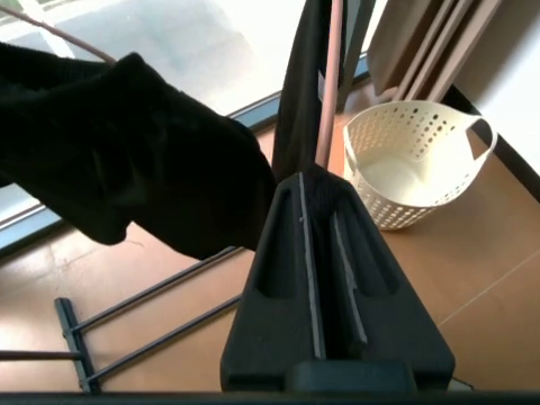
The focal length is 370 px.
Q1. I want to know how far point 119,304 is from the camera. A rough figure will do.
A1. Approx. 126 cm.

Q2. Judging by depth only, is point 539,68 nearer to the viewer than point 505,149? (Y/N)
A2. Y.

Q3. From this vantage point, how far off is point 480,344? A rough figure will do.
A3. Approx. 116 cm.

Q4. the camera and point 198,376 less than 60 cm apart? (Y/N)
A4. N.

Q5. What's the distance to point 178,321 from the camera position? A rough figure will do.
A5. Approx. 124 cm.

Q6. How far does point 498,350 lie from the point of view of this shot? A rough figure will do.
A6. Approx. 115 cm.

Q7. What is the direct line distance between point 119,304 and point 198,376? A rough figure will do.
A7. Approx. 36 cm.

